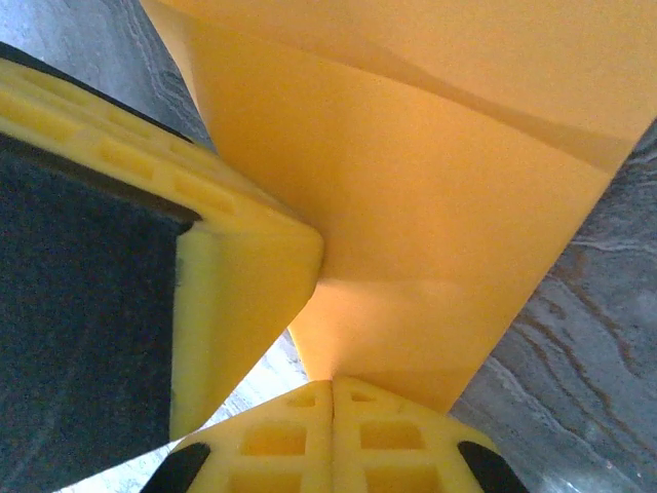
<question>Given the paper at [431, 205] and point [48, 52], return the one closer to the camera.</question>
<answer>The nearer one is the paper at [431, 205].</answer>
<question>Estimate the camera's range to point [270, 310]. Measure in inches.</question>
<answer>Maybe 2.7 inches.</answer>
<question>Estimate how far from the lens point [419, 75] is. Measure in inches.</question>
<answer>Roughly 2.5 inches from the viewpoint.</answer>
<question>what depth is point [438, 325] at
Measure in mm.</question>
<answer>Somewhere near 73 millimeters.</answer>
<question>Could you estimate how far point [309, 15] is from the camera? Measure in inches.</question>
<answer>Close to 2.8 inches.</answer>
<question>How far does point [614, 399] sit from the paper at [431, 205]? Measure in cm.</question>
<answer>About 4.2 centimeters, straight-line.</answer>
